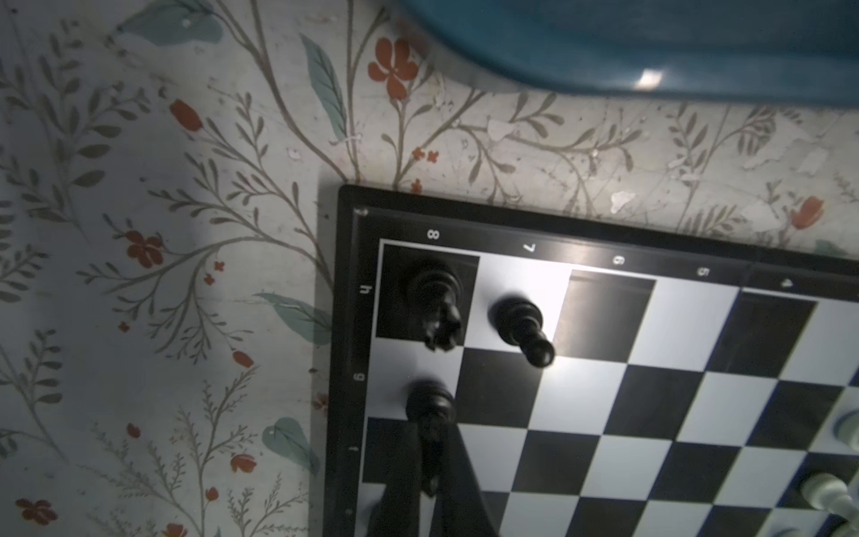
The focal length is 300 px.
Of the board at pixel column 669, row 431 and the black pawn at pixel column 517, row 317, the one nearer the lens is the black pawn.
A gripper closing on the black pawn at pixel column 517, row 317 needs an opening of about 0.013 metres.
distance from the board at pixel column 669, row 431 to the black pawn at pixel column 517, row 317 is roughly 0.089 metres
